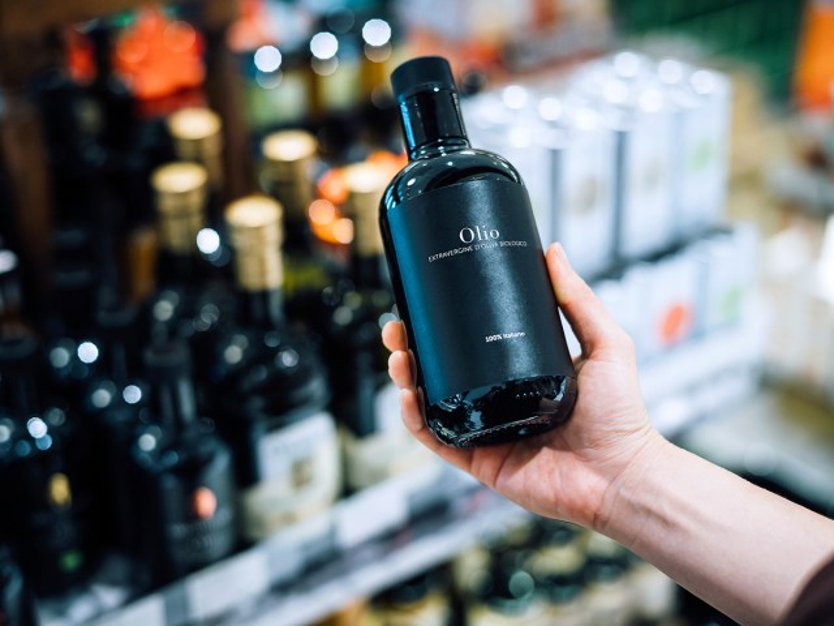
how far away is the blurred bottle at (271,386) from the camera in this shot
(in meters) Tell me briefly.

About 1.33 m from the camera.

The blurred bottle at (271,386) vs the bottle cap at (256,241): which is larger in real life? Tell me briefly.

That's the blurred bottle.

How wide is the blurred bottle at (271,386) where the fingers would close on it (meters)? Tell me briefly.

0.08 m wide.

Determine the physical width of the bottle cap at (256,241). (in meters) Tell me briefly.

It's about 0.04 m across.

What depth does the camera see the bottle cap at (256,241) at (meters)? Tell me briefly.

That's 1.28 m.

